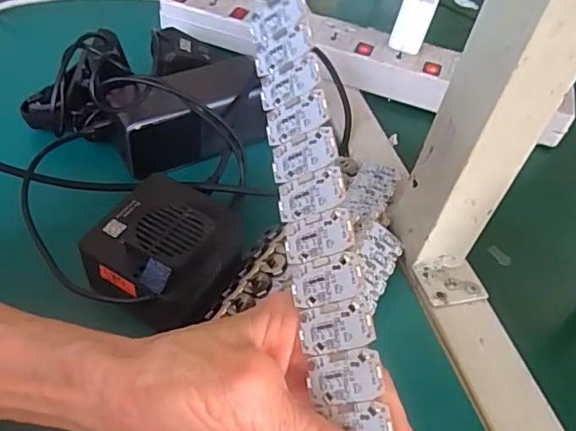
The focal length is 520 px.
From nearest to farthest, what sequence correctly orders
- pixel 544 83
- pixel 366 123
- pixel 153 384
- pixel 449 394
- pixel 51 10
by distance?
pixel 153 384, pixel 544 83, pixel 449 394, pixel 366 123, pixel 51 10

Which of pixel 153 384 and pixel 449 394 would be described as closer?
pixel 153 384

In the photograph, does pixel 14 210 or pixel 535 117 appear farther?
pixel 14 210

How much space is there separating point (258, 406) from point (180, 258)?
121 millimetres

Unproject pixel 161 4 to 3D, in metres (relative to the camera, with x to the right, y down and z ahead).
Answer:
(-0.126, -0.210, 0.513)

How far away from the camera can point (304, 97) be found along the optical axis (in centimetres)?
22.3

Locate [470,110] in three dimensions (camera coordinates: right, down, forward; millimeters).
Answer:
(94, -54, 283)

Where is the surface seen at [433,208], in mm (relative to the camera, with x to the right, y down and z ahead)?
(88, -4, 330)

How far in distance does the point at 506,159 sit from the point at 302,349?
0.172 m

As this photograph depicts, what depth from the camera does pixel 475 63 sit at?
0.901 ft

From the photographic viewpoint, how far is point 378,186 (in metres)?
0.396

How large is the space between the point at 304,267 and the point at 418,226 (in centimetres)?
16.0

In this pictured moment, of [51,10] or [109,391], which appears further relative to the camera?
[51,10]

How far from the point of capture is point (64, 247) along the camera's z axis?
362 mm

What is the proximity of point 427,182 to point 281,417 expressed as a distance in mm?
203

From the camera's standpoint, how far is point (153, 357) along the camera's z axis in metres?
0.188

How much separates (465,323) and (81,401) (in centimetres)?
23.7

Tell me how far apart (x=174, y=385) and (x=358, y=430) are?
0.066 m

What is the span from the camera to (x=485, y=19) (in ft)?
0.876

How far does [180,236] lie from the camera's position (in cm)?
28.4

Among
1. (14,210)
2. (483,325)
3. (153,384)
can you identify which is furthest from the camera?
(14,210)

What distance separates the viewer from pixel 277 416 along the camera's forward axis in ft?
0.560

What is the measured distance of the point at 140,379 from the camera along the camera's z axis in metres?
0.184
